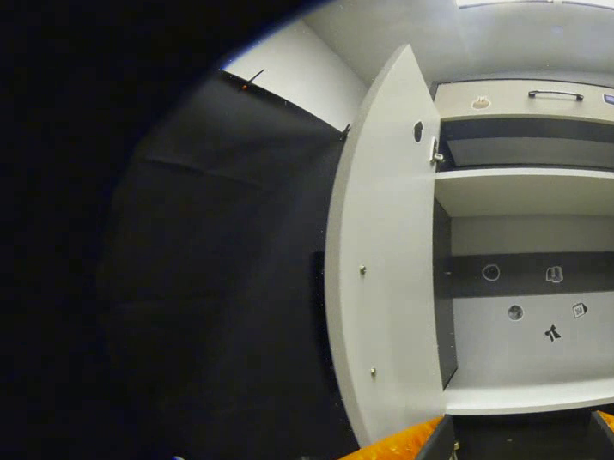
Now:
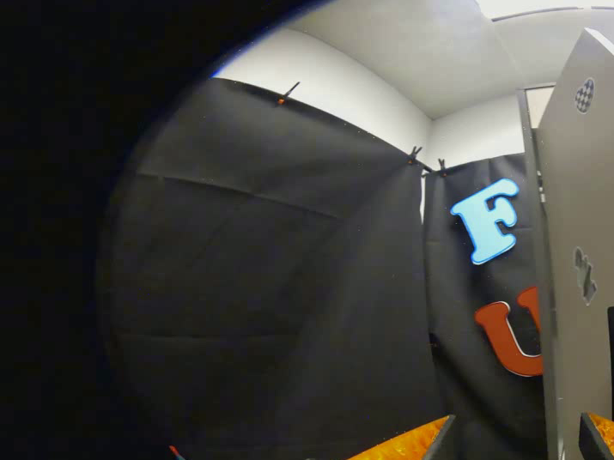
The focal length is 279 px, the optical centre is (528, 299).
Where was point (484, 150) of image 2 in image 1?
hidden
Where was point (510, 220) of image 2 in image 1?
hidden
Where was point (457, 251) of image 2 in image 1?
hidden
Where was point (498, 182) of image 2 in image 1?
hidden
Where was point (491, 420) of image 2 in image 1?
hidden
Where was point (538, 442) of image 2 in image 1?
hidden
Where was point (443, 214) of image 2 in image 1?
hidden
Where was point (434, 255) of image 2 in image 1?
hidden
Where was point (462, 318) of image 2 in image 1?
hidden
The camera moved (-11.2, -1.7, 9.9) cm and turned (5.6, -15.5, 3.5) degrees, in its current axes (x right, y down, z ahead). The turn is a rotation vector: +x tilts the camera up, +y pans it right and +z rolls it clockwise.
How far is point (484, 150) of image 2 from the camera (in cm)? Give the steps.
Match in image 1: hidden, so can't triangulate
Estimated depth ≈ 151.2 cm
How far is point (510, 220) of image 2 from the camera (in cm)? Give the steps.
Match in image 1: hidden, so can't triangulate
Estimated depth ≈ 96.9 cm
